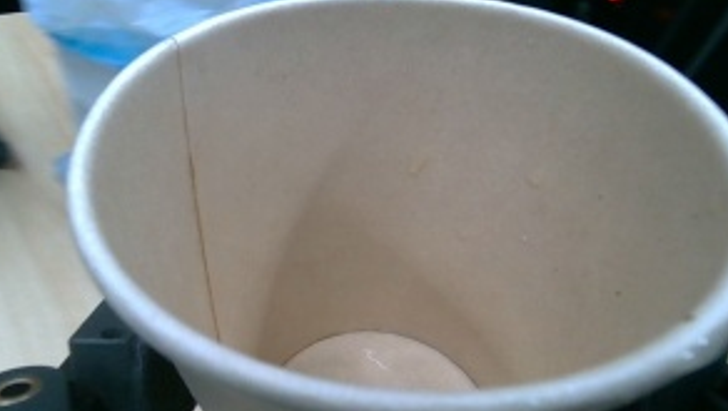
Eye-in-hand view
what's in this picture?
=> it's a close view into the open top of a paper cup, with black gripper parts near the bottom, some blue and clear plastic behind it and a light wooden surface on the left.
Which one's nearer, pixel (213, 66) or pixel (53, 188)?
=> Pixel (213, 66).
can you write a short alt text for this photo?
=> a close-up looking down into a paper cup with a pale rim and a seam down its inside wall.
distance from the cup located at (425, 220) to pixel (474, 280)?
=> 18 millimetres.
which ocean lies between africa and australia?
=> the indian ocean lies between them.
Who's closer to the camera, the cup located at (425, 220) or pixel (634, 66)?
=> Pixel (634, 66).
